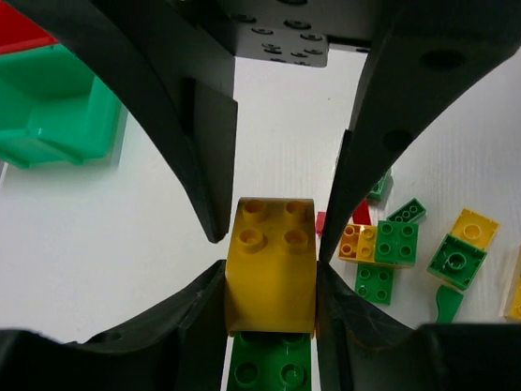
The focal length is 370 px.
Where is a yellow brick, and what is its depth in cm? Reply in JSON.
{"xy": [271, 260], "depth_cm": 12.9}
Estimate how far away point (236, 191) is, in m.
0.390
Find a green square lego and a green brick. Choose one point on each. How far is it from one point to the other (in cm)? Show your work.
Green square lego: pixel (269, 370), depth ≈ 13.6 cm
Green brick: pixel (373, 278), depth ≈ 31.9 cm
Gap in the image plane ≈ 8.3 cm
Depth gap = 31.9 - 13.6 = 18.3 cm
Straight-line distance = sqrt(gap in the image plane^2 + depth gap^2) = sqrt(8.3^2 + 18.3^2) = 20.1 cm
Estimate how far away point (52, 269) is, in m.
0.431
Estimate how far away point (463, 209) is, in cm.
30.3
